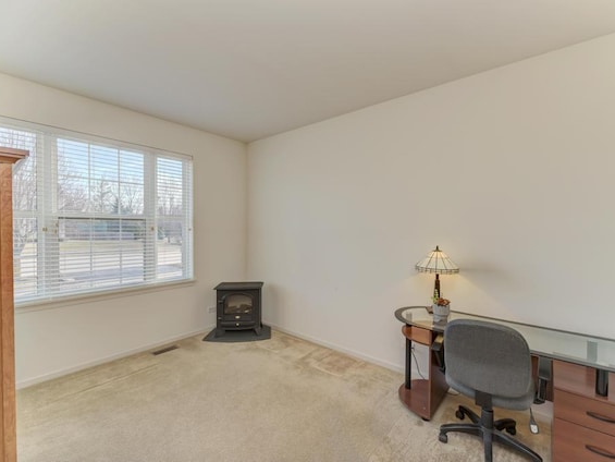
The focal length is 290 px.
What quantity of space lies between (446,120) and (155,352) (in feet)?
13.3

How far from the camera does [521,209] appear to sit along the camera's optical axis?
2236 millimetres

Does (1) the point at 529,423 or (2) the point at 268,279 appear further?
(2) the point at 268,279

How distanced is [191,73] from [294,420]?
298 centimetres

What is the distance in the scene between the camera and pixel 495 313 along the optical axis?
2358 mm

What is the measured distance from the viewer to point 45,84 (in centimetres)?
284

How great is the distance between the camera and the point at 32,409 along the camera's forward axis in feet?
7.94

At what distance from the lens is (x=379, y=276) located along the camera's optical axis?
3107mm

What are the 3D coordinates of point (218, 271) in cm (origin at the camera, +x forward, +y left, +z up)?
(432, 130, -60)

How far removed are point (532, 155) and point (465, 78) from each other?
901mm

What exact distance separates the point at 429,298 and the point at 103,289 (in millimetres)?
3449

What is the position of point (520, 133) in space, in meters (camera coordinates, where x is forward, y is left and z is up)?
(2.24, -1.72, 0.78)

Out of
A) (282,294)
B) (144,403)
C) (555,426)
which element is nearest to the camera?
(555,426)

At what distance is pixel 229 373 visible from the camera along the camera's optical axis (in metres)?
2.96

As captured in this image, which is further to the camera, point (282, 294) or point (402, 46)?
point (282, 294)

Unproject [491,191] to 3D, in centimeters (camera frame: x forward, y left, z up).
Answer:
(238, -157, 34)

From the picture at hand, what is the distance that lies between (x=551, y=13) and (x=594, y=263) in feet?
5.51

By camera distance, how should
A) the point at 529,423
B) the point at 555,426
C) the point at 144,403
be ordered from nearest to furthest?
the point at 555,426
the point at 529,423
the point at 144,403

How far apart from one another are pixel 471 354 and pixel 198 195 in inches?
144

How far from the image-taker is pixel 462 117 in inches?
99.8

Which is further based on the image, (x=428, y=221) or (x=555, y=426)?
(x=428, y=221)

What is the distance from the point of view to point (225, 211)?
14.4 feet

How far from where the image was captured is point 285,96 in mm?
2956
